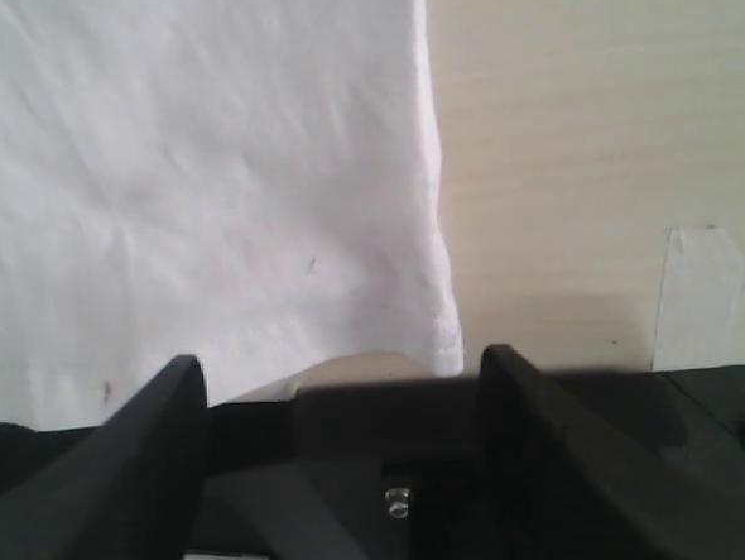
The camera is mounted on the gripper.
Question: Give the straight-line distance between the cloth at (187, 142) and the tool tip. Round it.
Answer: 3in

